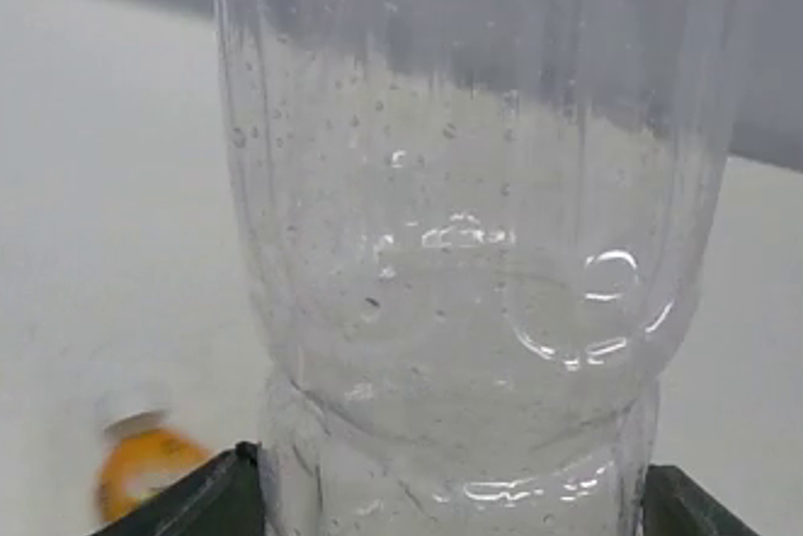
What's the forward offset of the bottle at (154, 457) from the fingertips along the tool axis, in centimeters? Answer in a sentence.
The approach-axis offset between the TCP and the bottle at (154, 457) is 18 centimeters.
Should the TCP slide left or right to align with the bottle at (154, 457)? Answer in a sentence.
In this image, the bottle at (154, 457) sits on the gripper's left.
